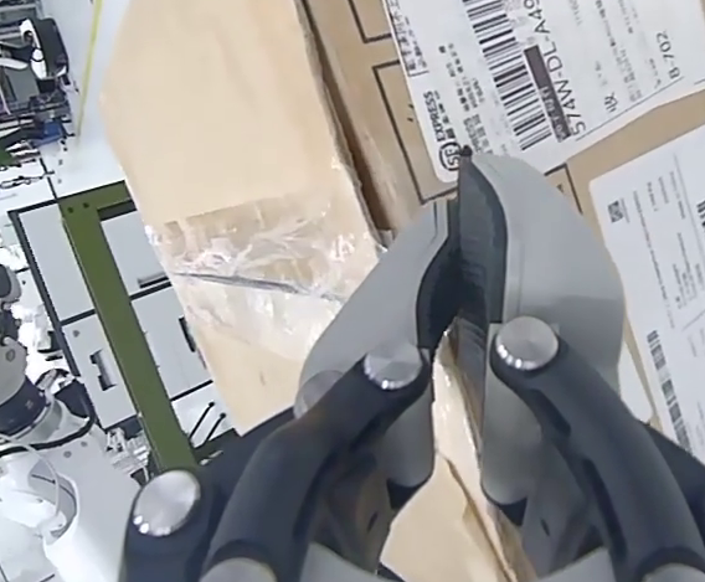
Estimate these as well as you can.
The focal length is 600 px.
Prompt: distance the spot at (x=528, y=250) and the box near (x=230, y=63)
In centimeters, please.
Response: 10.8 centimeters

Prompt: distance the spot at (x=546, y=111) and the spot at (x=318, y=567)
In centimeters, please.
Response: 12.5 centimeters

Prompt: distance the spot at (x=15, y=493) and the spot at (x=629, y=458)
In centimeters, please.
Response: 70.5 centimeters

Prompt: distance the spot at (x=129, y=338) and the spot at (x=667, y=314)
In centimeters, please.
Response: 110.9 centimeters

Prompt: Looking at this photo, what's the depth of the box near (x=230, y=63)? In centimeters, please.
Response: 16.5 centimeters

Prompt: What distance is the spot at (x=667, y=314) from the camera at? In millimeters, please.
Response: 173 millimeters

